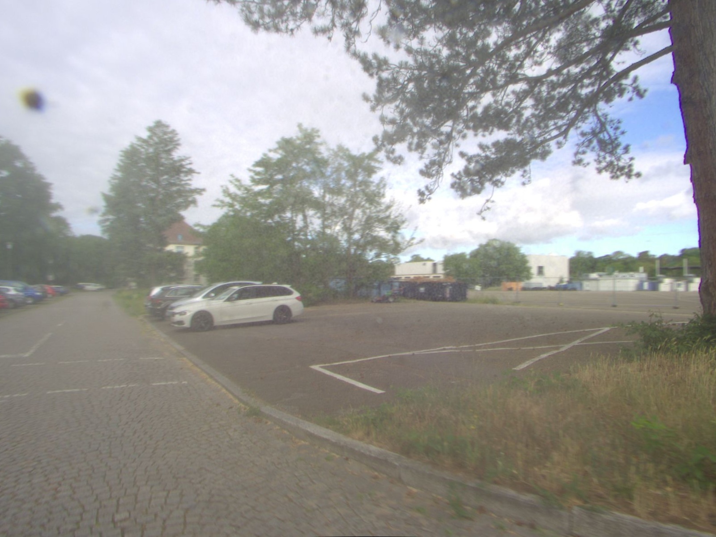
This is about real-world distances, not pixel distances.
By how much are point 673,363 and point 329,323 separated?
10.8 metres

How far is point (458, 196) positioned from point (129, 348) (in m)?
9.32

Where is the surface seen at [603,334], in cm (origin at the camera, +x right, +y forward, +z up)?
(633, 1118, -165)

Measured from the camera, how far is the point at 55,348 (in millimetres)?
10653

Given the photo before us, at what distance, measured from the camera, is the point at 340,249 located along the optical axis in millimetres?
26180

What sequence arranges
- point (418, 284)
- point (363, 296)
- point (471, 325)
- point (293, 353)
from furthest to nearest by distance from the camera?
point (418, 284)
point (363, 296)
point (471, 325)
point (293, 353)

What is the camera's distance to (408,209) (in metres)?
30.4

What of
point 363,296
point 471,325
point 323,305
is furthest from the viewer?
point 363,296

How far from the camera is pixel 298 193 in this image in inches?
932

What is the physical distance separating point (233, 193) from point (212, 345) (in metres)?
15.9

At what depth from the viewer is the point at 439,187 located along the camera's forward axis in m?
12.4

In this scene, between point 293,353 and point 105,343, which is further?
point 105,343

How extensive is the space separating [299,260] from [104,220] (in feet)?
221

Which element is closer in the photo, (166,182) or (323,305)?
(323,305)

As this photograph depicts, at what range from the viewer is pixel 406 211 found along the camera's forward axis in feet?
99.9

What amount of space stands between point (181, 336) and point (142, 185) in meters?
75.9

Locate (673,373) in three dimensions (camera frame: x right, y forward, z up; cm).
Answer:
(456, 624, -145)

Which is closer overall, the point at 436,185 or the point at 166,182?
the point at 436,185

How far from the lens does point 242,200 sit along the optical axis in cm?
2582

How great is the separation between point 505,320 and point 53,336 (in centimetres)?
1416

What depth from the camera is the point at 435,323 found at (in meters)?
14.5

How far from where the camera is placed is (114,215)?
77837 mm

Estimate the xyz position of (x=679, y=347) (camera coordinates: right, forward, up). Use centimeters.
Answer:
(516, 695, -122)
